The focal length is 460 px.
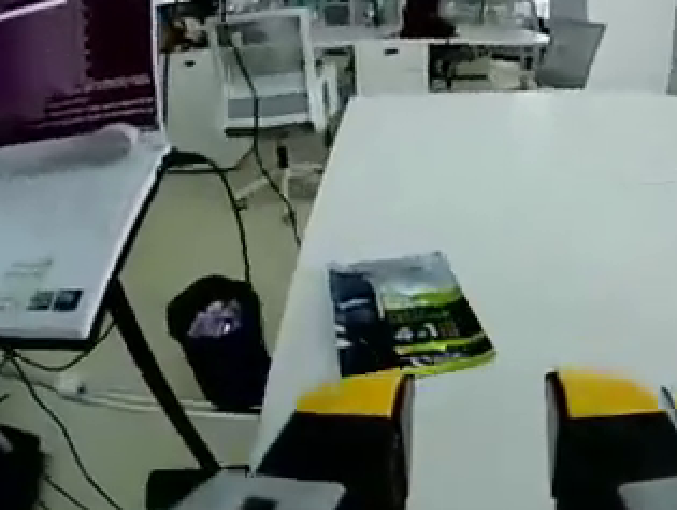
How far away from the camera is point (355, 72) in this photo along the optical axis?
232.4 cm

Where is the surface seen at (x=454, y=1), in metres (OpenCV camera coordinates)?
(0.945, -2.253, 3.494)

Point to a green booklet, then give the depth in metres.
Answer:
(407, 313), 0.386 metres

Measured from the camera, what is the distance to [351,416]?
9.9cm

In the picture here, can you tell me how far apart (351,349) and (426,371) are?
62mm

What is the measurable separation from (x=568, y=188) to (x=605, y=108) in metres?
0.50

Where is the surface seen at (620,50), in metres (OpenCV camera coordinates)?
(1.783, -1.307, 2.297)

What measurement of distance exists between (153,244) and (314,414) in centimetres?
223.5

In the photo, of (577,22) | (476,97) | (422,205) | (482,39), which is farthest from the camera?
(482,39)

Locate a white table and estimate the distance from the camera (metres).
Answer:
(598, 190), 0.539 metres

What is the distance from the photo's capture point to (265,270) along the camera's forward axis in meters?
1.88

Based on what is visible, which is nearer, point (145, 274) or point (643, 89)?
point (145, 274)

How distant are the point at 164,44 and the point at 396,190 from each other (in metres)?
2.45

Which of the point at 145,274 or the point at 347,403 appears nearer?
the point at 347,403

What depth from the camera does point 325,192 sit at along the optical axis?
62.1cm

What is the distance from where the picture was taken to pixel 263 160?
2.85 m

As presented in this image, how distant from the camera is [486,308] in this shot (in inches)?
14.99

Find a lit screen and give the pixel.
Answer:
[44,22]

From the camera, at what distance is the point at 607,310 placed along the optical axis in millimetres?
346

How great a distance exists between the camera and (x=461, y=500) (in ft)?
0.78
